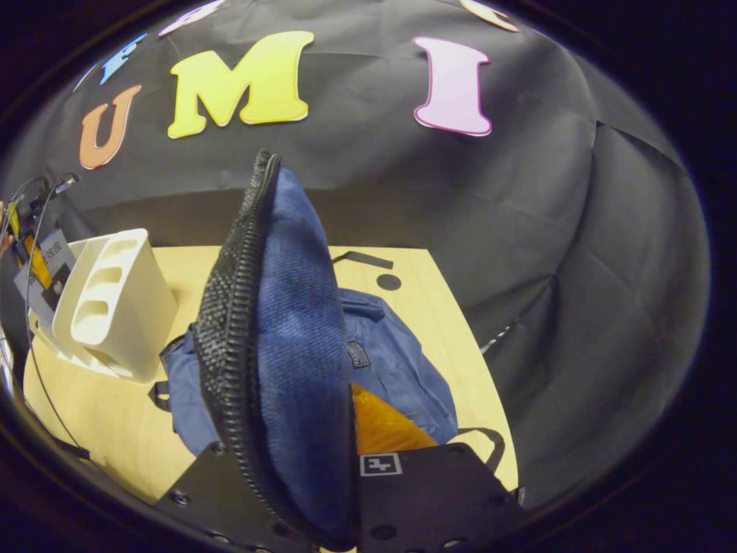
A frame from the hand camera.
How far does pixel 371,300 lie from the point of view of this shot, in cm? Approx. 44.3 cm
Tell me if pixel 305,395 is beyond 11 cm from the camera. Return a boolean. False
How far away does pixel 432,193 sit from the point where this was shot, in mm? Approx. 574 mm
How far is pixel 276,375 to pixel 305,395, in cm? Approx. 1.0 cm
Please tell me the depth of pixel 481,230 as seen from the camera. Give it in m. Approx. 0.638 m
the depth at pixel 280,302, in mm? Approx. 64 mm
